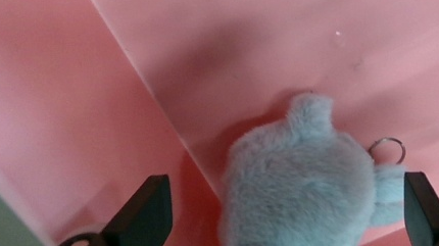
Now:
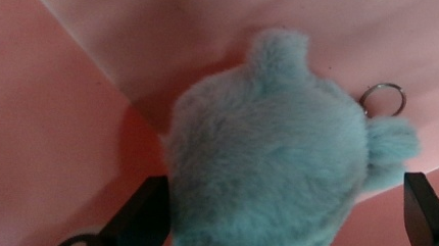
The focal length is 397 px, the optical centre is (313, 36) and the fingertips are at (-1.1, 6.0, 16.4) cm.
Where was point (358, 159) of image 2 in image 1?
[369, 195]
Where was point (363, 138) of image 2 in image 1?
[372, 179]
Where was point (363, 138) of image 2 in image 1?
[372, 179]
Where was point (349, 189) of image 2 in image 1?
[362, 217]
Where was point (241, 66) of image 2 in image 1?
[283, 120]
